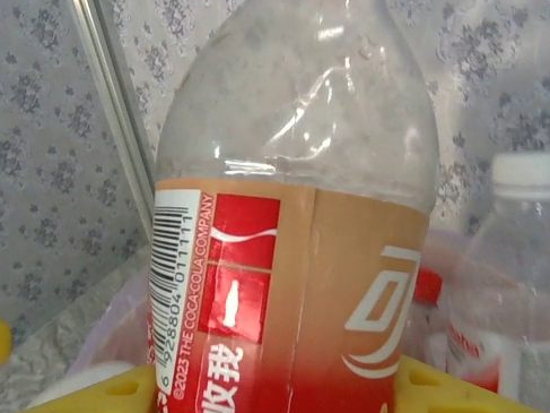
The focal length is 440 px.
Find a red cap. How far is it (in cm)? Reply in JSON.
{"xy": [428, 285], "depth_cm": 24.6}
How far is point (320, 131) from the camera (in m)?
0.069
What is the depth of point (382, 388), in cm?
6.9
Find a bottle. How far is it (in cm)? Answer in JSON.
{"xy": [298, 155], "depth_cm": 6.9}
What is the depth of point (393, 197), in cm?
7.1
